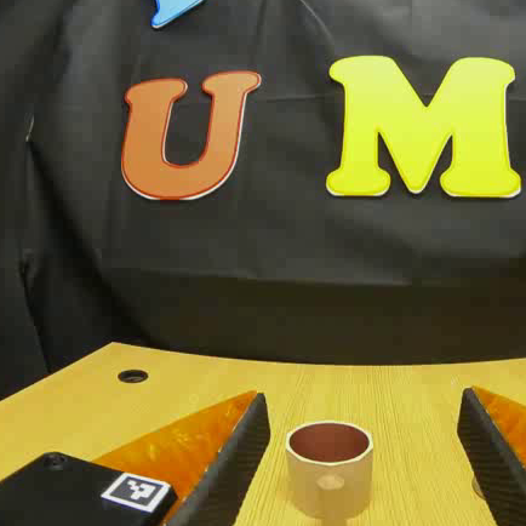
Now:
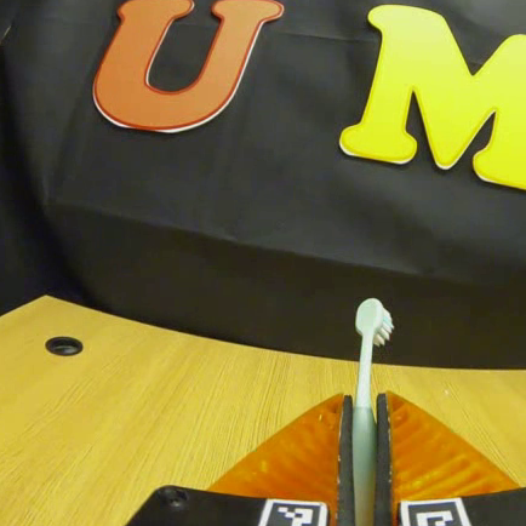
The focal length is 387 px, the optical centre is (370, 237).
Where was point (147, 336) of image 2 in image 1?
[199, 362]
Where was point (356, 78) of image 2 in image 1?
[330, 128]
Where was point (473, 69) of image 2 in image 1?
[426, 101]
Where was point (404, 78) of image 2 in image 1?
[368, 121]
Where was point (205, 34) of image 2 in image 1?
[202, 111]
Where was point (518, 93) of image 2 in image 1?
[469, 113]
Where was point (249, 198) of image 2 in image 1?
[262, 242]
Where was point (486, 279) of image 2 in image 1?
[474, 280]
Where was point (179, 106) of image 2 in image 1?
[195, 176]
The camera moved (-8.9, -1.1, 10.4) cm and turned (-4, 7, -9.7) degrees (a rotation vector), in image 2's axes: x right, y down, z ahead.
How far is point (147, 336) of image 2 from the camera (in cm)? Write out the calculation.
In image 1: (199, 362)
Lens distortion: too large to triangulate
Estimated depth ~ 47.1 cm
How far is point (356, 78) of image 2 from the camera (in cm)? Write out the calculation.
In image 1: (330, 128)
Lens distortion: too large to triangulate
Estimated depth ~ 53.5 cm
